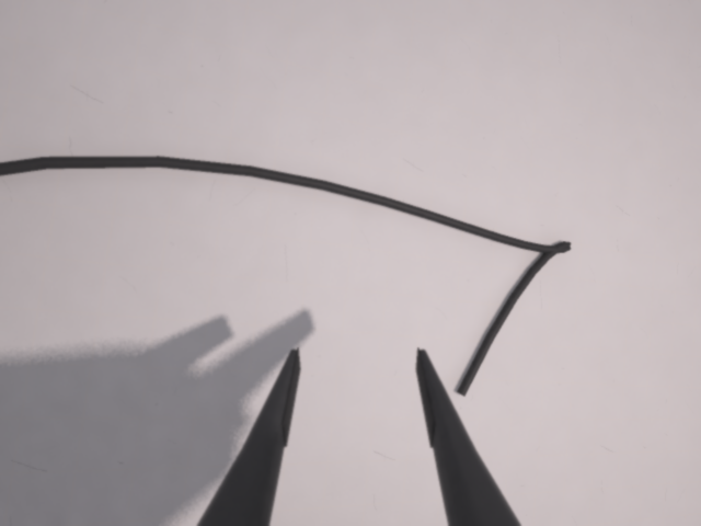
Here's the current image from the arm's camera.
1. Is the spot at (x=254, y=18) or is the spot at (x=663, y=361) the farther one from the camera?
the spot at (x=663, y=361)
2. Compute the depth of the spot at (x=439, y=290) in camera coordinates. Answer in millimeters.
214 mm
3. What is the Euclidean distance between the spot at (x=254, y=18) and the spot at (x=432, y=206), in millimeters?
130 mm
